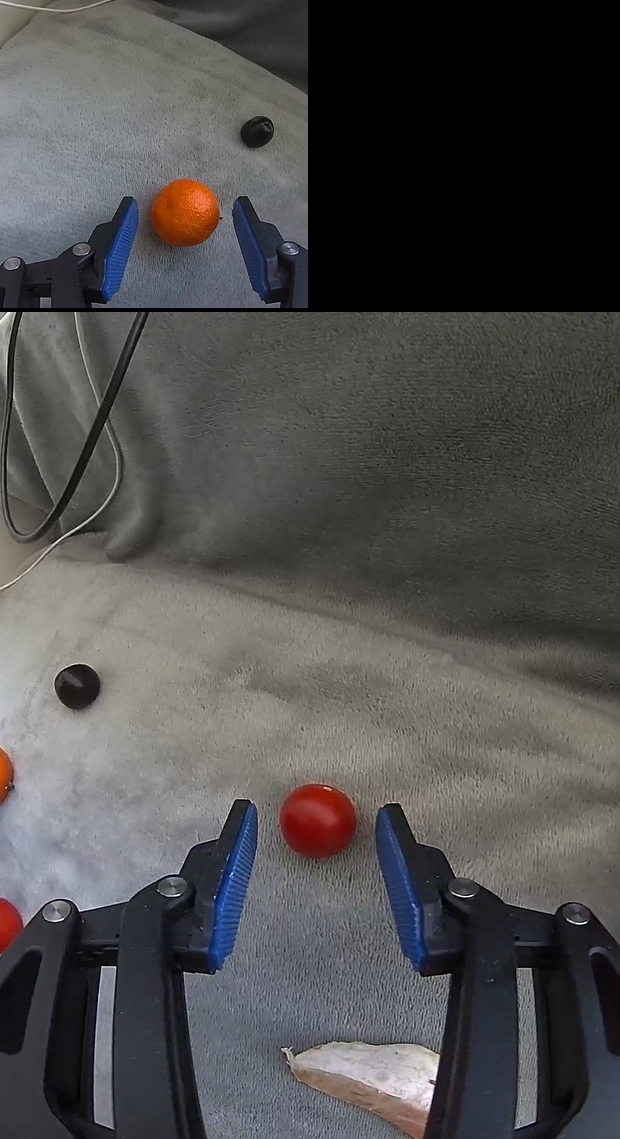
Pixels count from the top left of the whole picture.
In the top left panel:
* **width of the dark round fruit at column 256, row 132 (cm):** 2.5
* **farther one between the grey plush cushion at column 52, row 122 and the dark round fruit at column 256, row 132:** dark round fruit
